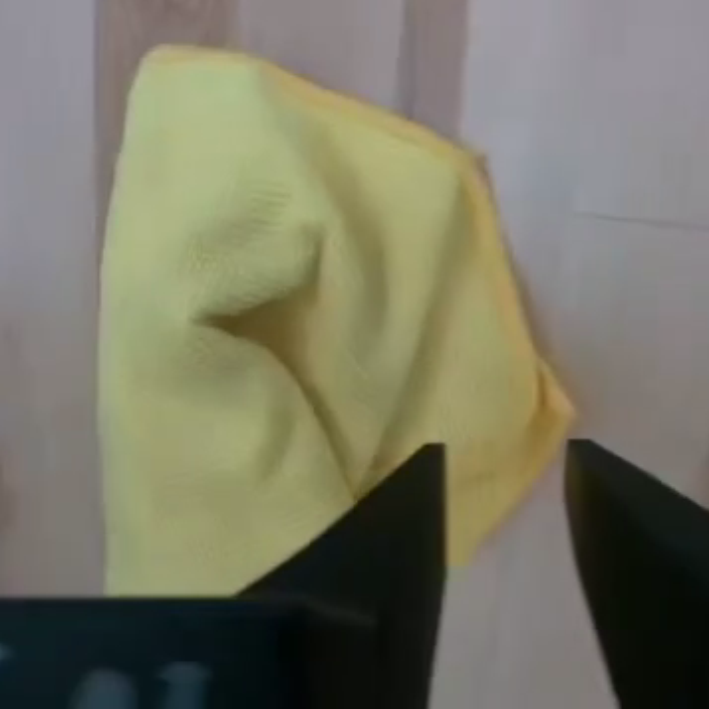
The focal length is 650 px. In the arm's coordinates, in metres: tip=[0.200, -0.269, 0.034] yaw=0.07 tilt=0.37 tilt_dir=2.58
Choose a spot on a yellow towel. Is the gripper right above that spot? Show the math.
Yellow towel: pixel (314, 334)
Spot straight below the gripper: (539, 419)
Gap right in the image ≈ -0.052 m
Gap up in the image ≈ 0.019 m
Image right, in the arm's axes = (cos(yaw), sin(yaw)) = (cos(0.07), sin(0.07)) = (0.998, 0.070)
Image up, in the arm's axes = (-sin(yaw), cos(yaw)) = (-0.070, 0.998)
Move = gap right · image right + gap up · image up = -0.052 · (0.998, 0.070) + 0.019 · (-0.070, 0.998) = (-0.053, 0.015) m
Goal = tip + move = (0.200, -0.269) + (-0.053, 0.015) = (0.147, -0.254) m
Distance to move = √((-0.053)² + 0.015²) = 0.055 m
Lined up (within 0.02 m)? 0.055 ≥ 0.02, so no
